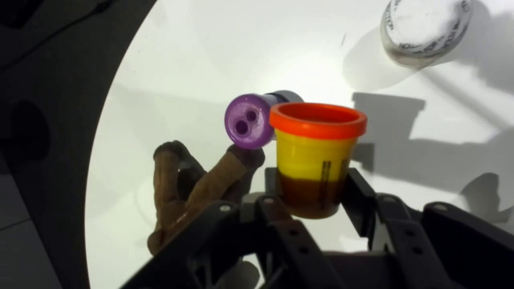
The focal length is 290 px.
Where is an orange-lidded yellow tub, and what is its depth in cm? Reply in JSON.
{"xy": [315, 154], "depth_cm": 14.0}
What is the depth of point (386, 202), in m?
0.124
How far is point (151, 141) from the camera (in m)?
0.359
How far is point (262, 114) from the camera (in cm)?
22.7
